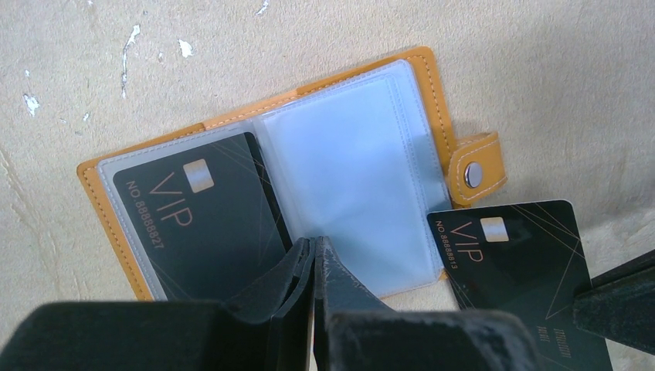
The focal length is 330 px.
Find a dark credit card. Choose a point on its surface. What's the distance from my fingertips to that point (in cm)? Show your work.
Where the fingertips would meet: at (315, 245), depth ≈ 14.8 cm
Dark credit card: at (510, 246), depth ≈ 12.7 cm
Ahead = object depth - fingertip depth = 12.7 - 14.8 = -2.1 cm
Right of the fingertips ≈ 7.7 cm
Down from the fingertips ≈ -0.3 cm
Straight-line distance = √(ahead² + right² + down²) = √((-2.1)² + 7.7² + (-0.3)²) = 8.0 cm
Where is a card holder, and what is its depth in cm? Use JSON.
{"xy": [394, 170], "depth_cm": 14.3}
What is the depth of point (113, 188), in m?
0.142
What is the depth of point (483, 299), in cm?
14.5
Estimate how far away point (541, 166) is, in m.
0.151
